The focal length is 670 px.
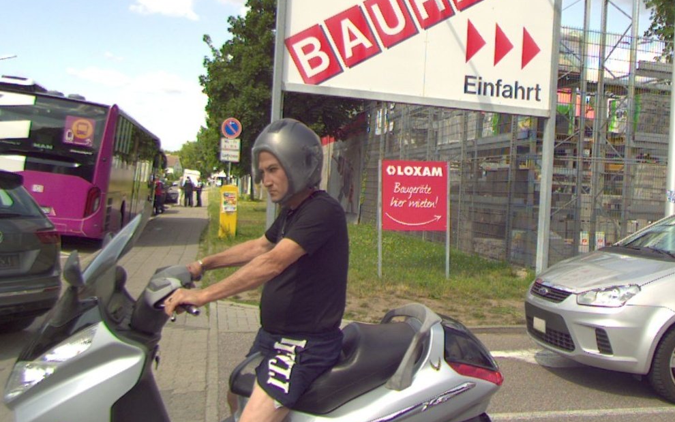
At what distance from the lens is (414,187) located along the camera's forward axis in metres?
9.85

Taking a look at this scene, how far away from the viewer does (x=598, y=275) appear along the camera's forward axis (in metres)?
5.20

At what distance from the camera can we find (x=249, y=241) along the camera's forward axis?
291 centimetres

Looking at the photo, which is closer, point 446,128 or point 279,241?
point 279,241

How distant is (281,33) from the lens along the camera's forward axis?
9047mm

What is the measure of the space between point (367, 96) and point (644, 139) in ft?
19.1

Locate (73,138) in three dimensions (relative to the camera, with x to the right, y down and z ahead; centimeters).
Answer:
(-535, -144, 1438)

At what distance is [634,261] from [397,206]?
476cm

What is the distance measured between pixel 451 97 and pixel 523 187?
2823 millimetres

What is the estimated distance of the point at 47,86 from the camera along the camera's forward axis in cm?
1518

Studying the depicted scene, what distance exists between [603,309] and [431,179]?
16.9 feet

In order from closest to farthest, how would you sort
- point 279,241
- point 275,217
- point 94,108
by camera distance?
point 279,241, point 275,217, point 94,108

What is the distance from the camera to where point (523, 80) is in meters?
9.78

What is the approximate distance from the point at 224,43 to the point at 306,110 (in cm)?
362

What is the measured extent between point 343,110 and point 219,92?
5.23m

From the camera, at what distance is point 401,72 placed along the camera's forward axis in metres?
9.41

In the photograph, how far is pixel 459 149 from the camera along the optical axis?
47.9 ft

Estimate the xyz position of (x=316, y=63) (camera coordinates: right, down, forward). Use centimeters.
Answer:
(-28, -193, 918)

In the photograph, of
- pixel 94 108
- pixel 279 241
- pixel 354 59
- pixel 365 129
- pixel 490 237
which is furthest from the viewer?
pixel 365 129

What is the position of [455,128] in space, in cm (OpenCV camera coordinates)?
(271, -183, 1519)

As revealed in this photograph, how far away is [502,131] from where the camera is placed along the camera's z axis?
13221 millimetres

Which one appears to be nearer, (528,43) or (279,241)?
(279,241)

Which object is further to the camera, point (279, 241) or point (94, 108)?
point (94, 108)
